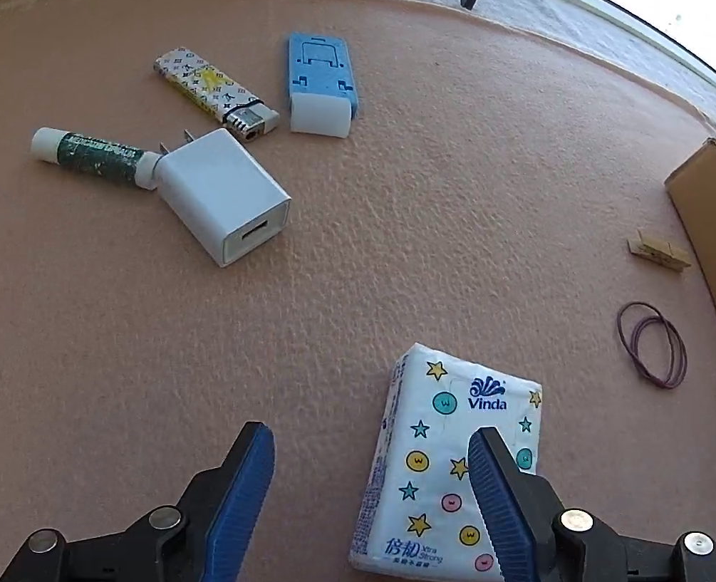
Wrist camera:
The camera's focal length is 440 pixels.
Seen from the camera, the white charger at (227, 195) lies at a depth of 15 cm.
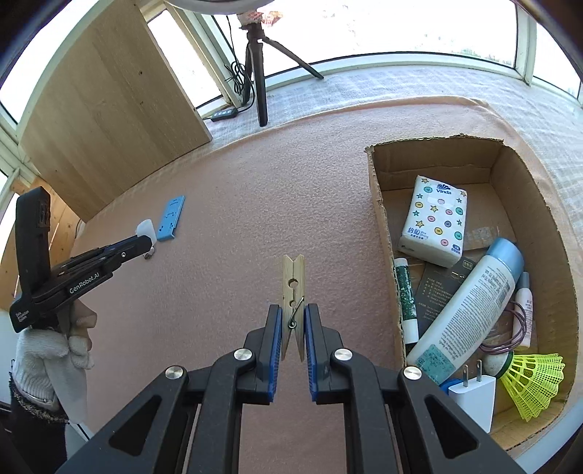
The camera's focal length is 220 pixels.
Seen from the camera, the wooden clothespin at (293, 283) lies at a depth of 13 cm.
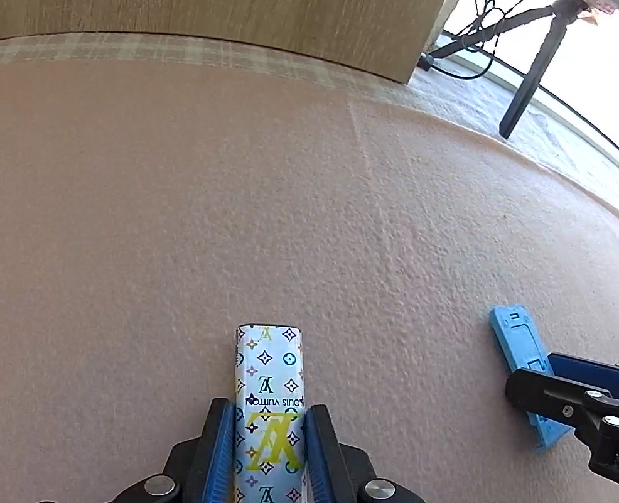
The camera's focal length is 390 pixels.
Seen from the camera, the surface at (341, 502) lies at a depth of 7 cm.
